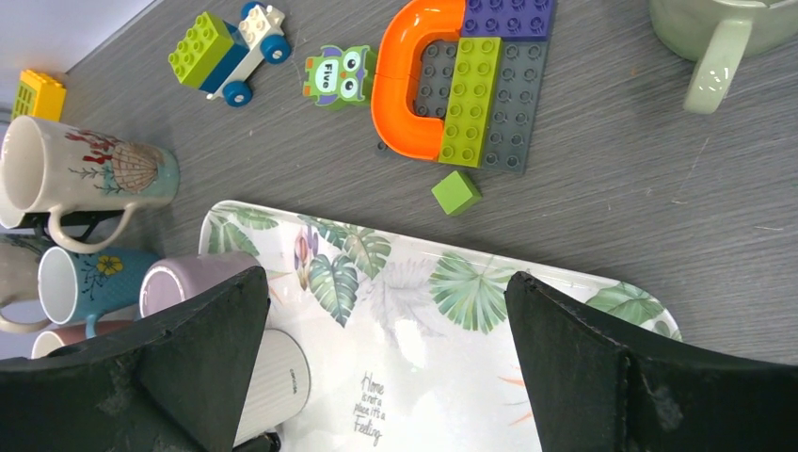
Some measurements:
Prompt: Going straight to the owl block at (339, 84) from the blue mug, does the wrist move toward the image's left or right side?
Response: Right

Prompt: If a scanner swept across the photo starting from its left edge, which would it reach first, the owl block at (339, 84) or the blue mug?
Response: The blue mug

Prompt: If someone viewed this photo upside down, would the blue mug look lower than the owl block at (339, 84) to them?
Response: No

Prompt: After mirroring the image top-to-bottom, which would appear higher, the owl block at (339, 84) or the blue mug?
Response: The blue mug

